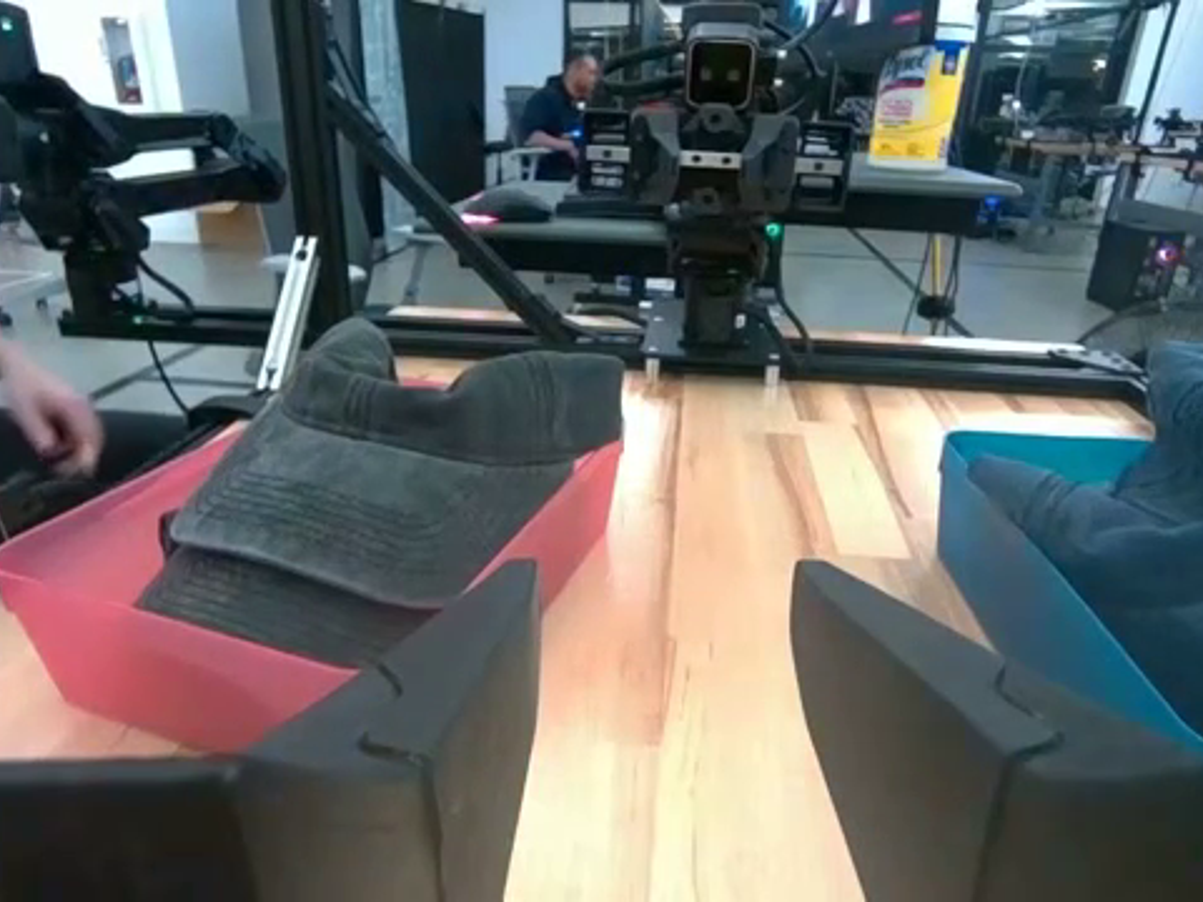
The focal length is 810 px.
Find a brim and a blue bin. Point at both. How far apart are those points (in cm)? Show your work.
Brim: at (379, 517), depth ≈ 32.2 cm
Blue bin: at (1041, 625), depth ≈ 32.9 cm
Gap across the image ≈ 27.2 cm
Depth gap = 32.9 - 32.2 = 0.7 cm
Straight-line distance = √(gap across the image² + depth gap²) = √(27.2² + 0.7²) = 27.2 cm
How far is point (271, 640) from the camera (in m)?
0.29
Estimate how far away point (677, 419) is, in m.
0.64
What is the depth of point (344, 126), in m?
0.71
